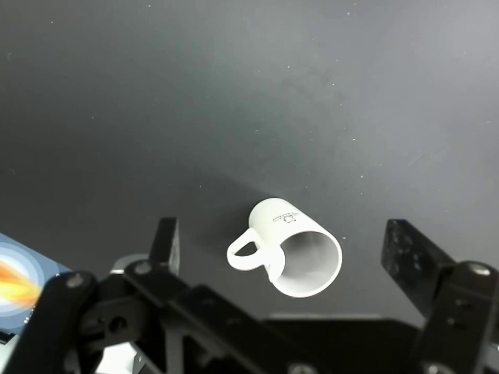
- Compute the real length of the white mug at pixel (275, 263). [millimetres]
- 124mm
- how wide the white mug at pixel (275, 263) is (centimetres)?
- 8cm
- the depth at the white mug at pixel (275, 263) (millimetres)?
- 415mm
